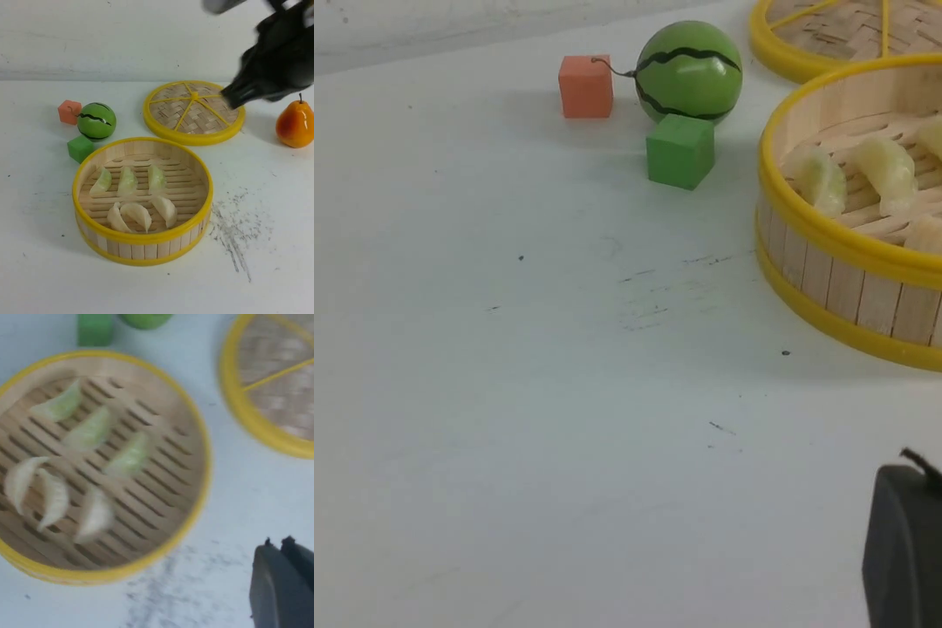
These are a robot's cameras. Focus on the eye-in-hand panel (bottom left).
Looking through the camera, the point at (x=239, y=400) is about forty-six centimetres away.
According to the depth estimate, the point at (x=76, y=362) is thirty-eight centimetres from the camera.
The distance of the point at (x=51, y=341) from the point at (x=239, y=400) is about twenty-three centimetres.
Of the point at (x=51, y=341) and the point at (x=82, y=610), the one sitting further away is the point at (x=51, y=341).
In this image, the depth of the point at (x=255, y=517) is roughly forty-four centimetres.
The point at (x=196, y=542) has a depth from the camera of forty-two centimetres.
